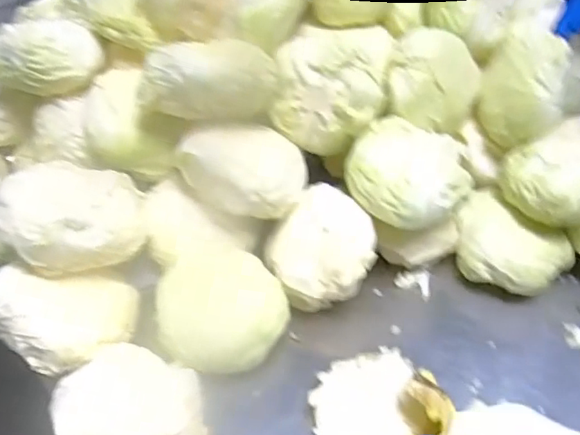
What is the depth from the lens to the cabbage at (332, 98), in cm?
70.8
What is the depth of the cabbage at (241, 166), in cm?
67.4
